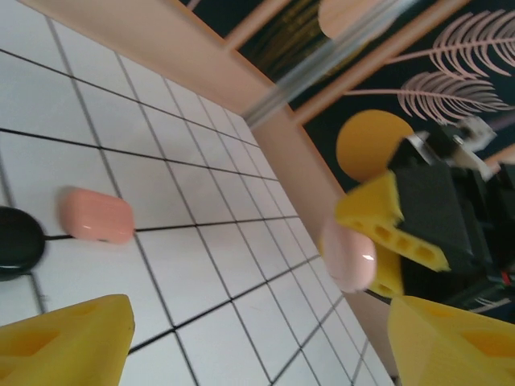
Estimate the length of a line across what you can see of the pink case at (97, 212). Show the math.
Actual size ≈ 4.1 cm
Edge pixels: (94, 240), (100, 193)
Apparent size = √((100 − 94)² + (240 − 193)²) = 47 px
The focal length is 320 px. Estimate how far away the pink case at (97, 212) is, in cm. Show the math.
Depth = focal length × actual size / apparent size = 320 × 4.1 / 47 = 27.9 cm
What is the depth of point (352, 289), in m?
0.186
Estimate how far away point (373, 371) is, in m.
0.600
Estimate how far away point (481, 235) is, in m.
0.163
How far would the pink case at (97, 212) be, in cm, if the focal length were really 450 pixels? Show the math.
Depth = focal length × actual size / apparent size = 450 × 4.1 / 47 = 39.3 cm
